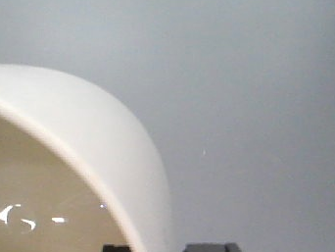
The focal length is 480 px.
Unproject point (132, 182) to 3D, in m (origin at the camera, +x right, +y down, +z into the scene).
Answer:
(-0.007, 0.012, 0.102)

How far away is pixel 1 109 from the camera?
0.080 meters

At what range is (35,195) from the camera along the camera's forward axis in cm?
17.0

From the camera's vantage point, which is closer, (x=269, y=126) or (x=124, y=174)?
(x=124, y=174)

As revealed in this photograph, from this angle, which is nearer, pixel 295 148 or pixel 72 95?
pixel 72 95

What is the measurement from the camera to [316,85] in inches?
52.52

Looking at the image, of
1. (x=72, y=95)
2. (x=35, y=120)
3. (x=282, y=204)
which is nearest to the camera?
(x=35, y=120)

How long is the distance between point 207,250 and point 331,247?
3.665 feet

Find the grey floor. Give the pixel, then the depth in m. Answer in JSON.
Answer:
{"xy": [277, 75], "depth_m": 1.319}

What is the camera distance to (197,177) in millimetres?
1133

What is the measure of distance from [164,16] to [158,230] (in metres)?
1.272

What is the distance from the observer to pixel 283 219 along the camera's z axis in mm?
1147

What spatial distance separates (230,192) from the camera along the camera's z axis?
1.138 metres

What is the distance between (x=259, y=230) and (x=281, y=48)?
20.38 inches

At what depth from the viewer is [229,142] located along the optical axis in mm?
1211

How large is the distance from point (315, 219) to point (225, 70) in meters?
0.444

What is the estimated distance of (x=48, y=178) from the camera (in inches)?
6.58

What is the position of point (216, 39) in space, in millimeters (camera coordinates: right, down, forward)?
(133, -231, 1312)

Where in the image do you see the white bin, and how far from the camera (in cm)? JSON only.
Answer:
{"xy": [3, 223], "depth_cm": 17.4}
